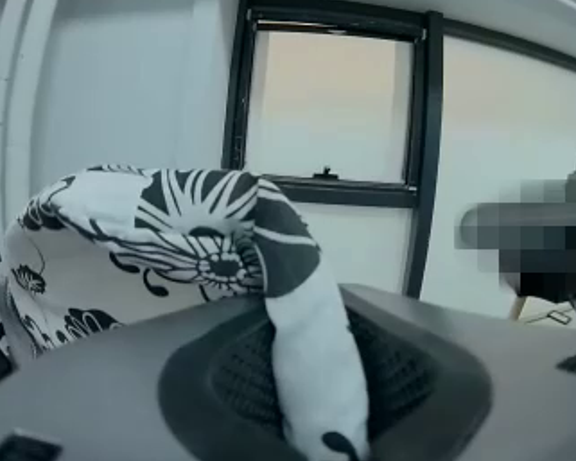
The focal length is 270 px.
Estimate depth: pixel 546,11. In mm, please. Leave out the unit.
638
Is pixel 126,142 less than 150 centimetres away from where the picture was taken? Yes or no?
yes
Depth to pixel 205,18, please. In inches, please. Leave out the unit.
28.8
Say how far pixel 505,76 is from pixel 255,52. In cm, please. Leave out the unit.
131.8
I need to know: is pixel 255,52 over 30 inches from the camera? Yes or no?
yes
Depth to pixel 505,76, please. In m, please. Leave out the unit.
0.998
